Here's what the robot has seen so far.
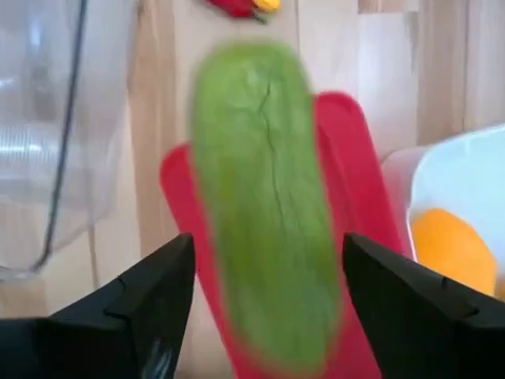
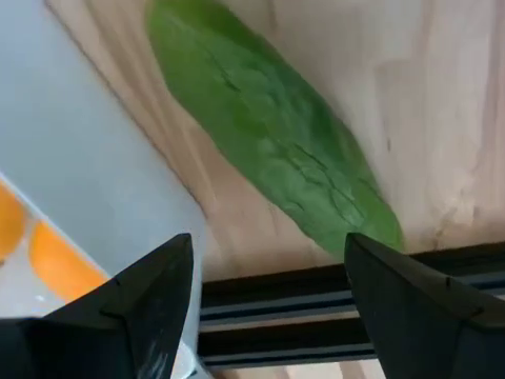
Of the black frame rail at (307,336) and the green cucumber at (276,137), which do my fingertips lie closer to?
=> Weighing the black frame rail at (307,336) against the green cucumber at (276,137), the one closer to the hand is the green cucumber.
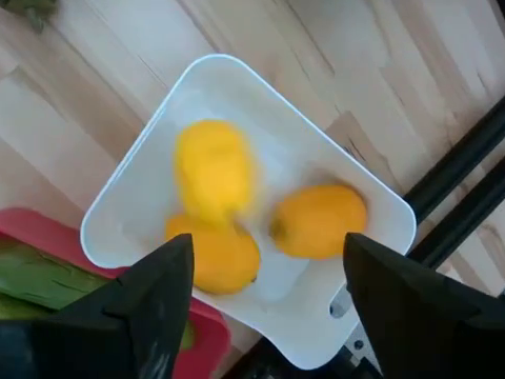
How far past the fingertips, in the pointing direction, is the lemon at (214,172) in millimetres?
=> The forward distance from the fingertips along the gripper's axis to the lemon at (214,172) is 94 millimetres.
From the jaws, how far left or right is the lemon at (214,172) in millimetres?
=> The lateral shift required before the jaws line up with the lemon at (214,172) is 25 millimetres left.
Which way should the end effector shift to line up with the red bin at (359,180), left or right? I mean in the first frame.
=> Relative to the end effector, the red bin at (359,180) falls on the right.
